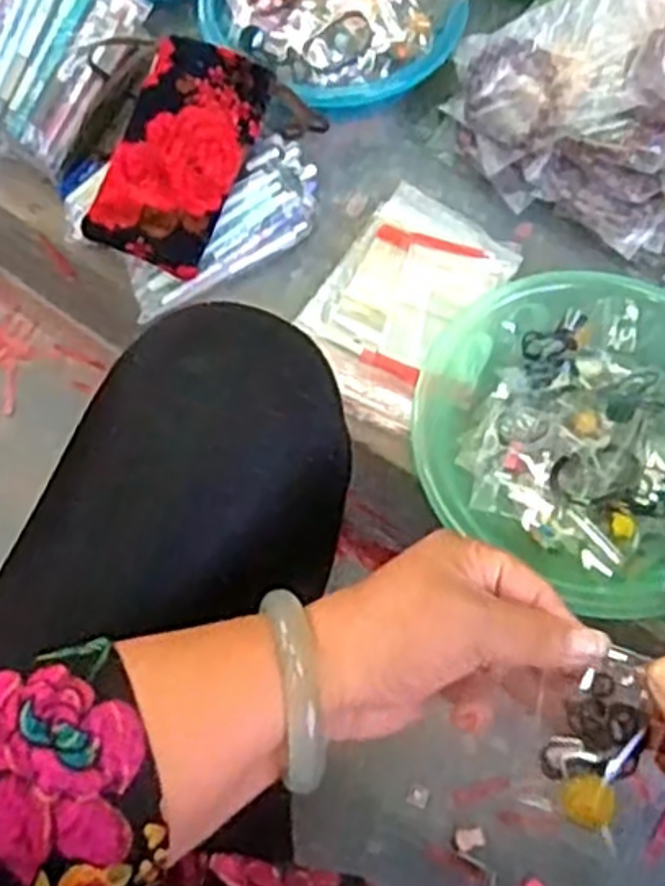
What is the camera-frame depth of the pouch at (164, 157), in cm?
74.0
